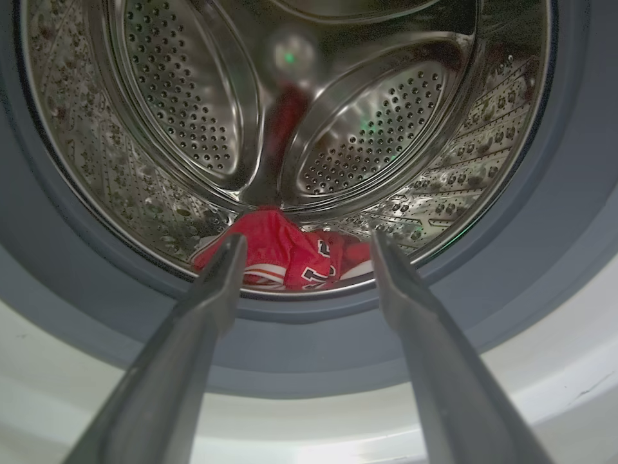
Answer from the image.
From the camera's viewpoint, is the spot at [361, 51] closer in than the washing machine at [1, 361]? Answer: No.
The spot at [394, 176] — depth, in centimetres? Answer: Close to 53.5 centimetres.
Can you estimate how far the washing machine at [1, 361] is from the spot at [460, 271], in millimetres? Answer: Looks like 307 millimetres.
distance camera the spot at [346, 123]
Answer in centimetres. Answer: Its depth is about 50.5 centimetres.
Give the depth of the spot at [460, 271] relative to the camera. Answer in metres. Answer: The spot at [460, 271] sits about 0.218 metres away.
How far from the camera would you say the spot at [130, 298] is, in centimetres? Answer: The spot at [130, 298] sits about 21.4 centimetres away.
